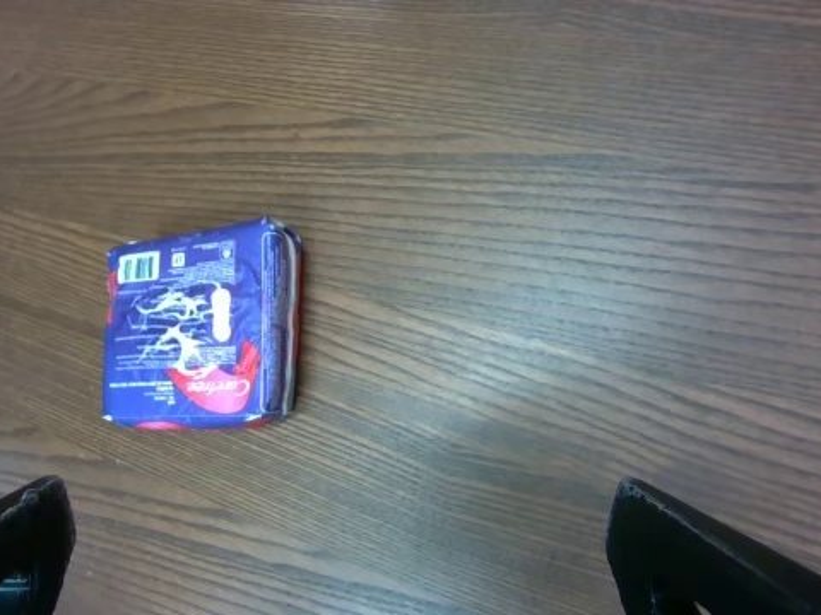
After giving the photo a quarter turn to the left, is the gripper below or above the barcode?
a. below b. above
b
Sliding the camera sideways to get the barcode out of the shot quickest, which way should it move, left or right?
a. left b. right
b
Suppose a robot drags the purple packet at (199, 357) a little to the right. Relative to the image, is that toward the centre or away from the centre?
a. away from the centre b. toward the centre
b
